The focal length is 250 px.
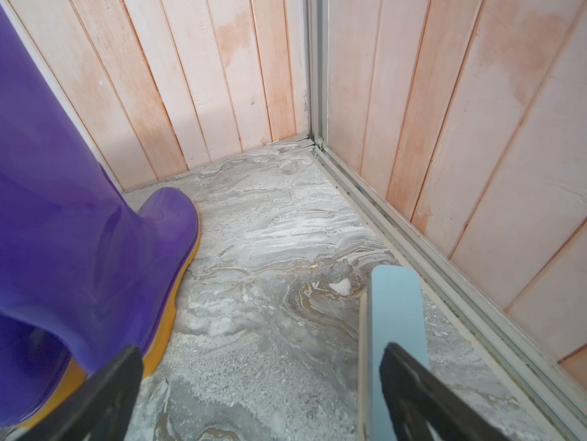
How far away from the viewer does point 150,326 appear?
21.5cm

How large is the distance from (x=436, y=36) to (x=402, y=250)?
20.7 centimetres

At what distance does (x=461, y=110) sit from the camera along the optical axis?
0.870ft

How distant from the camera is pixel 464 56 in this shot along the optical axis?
0.810ft

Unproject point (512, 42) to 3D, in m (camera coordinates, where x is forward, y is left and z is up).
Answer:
(0.213, -0.167, 0.129)

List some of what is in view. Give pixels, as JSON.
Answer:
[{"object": "tall purple boot", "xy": [37, 229]}]

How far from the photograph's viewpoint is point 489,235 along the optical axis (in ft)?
0.93

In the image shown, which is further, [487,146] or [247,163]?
[247,163]

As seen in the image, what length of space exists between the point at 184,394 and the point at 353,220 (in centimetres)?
25.3

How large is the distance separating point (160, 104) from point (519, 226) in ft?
1.65

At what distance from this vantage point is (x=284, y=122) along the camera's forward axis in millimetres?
505

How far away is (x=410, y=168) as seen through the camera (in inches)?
13.67

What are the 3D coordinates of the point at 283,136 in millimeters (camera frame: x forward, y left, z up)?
(520, 25, 165)

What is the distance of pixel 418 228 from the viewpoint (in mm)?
369

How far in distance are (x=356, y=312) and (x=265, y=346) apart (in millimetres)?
92

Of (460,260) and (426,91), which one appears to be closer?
(426,91)

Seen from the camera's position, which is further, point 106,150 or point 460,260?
point 106,150

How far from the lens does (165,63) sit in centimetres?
38.0
